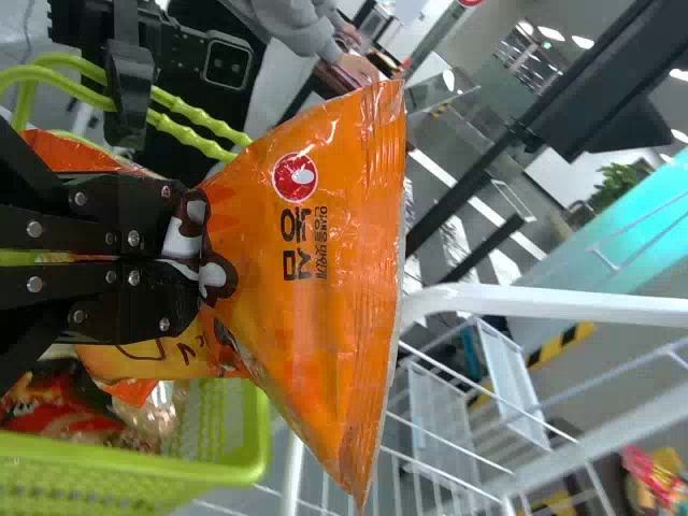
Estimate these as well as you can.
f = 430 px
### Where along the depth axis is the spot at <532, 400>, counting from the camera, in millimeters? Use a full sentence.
The z-distance from the camera to the spot at <532, 400> is 1637 millimeters.

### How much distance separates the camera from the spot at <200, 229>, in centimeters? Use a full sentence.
The z-distance from the camera to the spot at <200, 229> is 15 centimeters.

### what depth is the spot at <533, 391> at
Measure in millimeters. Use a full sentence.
Looking through the camera, the spot at <533, 391> is about 1840 millimeters away.

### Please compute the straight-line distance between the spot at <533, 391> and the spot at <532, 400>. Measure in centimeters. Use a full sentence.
The actual distance between the spot at <533, 391> and the spot at <532, 400> is close to 23 centimeters.

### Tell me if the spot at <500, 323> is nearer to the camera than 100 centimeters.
no

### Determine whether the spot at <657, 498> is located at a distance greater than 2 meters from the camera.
no

